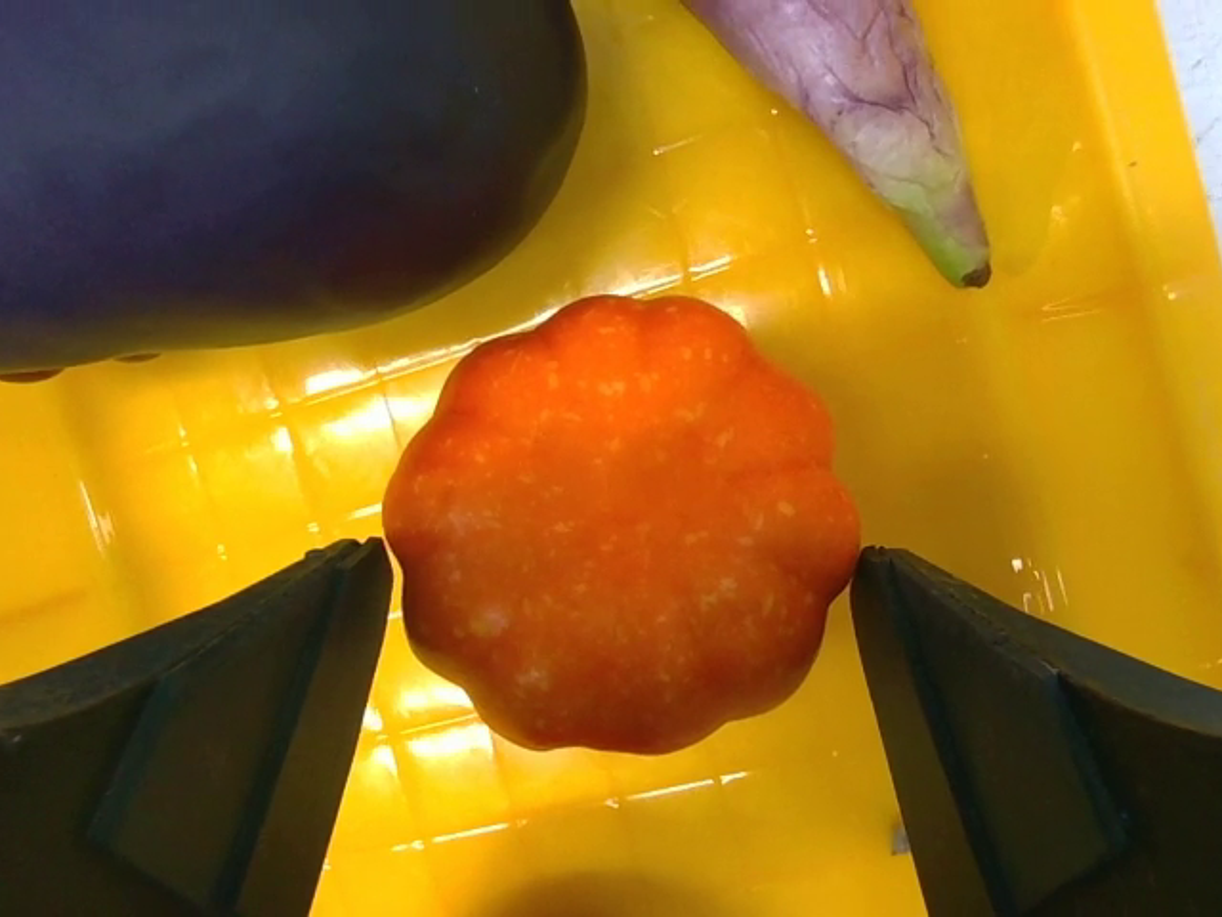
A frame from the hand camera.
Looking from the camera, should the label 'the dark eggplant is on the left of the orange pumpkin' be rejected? no
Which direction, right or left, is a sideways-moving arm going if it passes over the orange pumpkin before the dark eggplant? left
